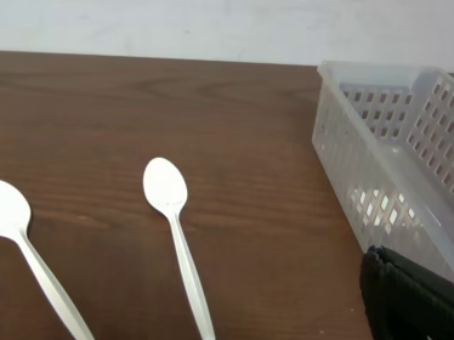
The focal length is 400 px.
Input: Which vertical line of a 3x3 composition grid lies closer to the white basket at (443, 175): left or right?
Output: right
Input: Would a gripper entering from the right border of the photo reach the white basket at (443, 175) sooner than one entering from the left border?
Output: yes
